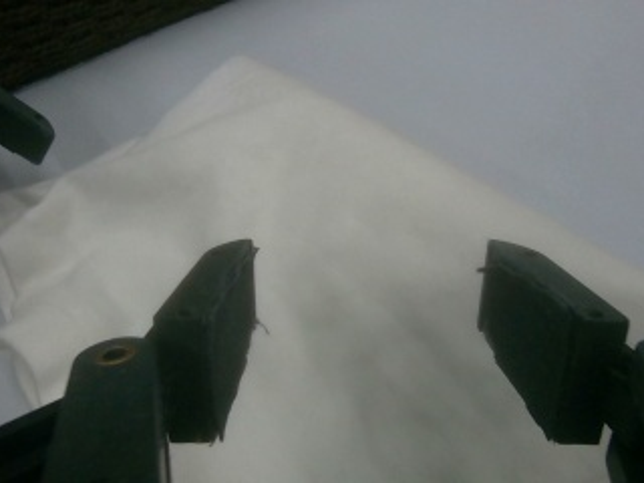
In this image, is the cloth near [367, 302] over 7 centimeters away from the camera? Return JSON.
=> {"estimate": true}
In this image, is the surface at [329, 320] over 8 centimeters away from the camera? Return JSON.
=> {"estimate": true}
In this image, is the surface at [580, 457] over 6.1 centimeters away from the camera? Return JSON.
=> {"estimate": true}
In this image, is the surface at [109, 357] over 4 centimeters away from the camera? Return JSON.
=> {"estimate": true}
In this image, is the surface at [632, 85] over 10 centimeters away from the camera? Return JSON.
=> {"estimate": true}
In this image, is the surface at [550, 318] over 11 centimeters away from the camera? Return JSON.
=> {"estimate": false}
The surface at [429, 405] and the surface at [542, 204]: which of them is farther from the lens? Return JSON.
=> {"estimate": "surface at [542, 204]"}
